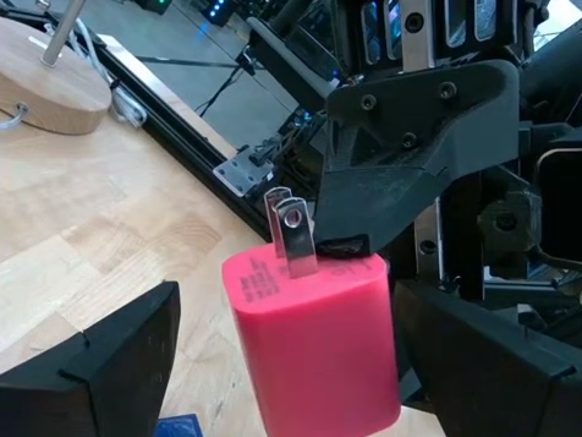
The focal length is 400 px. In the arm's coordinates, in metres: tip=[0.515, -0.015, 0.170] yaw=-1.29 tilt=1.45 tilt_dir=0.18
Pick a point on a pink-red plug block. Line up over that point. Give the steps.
Pink-red plug block: pixel (313, 337)
Going straight down, the gripper lands at: (285, 293)
Gap right in the picture ≈ -0.003 m
Gap up in the picture ≈ -0.026 m
Picture right, in the arm's axes = (cos(yaw), sin(yaw)) = (cos(-1.29), sin(-1.29)) = (0.277, -0.961)
Picture up, in the arm's axes = (-sin(yaw), cos(yaw)) = (0.961, 0.277)
Move = gap right × picture right + gap up × picture up = -0.003 × (0.277, -0.961) + (-0.026) × (0.961, 0.277) = (-0.026, -0.004) m
Target = tip + move = (0.515, -0.015) + (-0.026, -0.004) = (0.489, -0.019) m
Distance to move = √((-0.026)² + (-0.004)²) = 0.026 m
Lined up before moving (within 0.02 m)? 0.026 ≥ 0.02, so no
